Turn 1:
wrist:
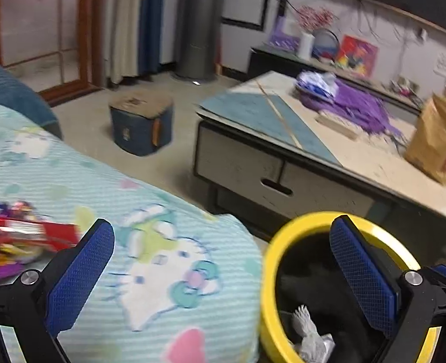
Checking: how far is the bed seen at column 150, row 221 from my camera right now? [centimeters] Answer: 25.2 centimeters.
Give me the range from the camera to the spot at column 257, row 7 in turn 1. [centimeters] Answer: 194.0 centimeters.
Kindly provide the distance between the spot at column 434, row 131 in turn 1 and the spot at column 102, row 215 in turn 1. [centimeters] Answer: 87.3 centimeters.
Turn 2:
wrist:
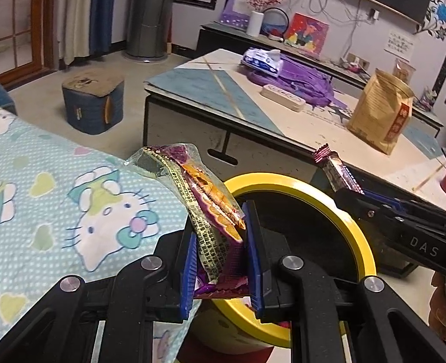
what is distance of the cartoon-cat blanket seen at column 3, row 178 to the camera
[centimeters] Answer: 23.6 centimeters.
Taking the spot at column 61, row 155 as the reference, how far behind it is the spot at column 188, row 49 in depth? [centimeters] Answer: 200.6 centimeters.
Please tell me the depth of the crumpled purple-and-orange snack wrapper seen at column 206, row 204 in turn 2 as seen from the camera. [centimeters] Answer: 10.8 centimeters.
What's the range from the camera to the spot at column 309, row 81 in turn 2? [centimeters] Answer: 99.8 centimeters.
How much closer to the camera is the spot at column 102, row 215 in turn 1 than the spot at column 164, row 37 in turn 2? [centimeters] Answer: 183.5 centimeters.
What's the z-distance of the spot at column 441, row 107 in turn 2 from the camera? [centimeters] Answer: 164.9 centimeters.
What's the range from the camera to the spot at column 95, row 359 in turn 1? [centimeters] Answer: 13.8 centimeters.
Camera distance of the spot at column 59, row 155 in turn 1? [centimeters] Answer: 30.6 centimeters.
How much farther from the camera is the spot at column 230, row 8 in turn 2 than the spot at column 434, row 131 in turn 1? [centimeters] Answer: 127.0 centimeters.
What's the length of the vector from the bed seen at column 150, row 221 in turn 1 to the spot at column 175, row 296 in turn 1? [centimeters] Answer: 8.6 centimeters.
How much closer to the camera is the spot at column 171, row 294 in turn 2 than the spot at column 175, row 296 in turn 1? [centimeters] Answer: 12.0 centimeters.
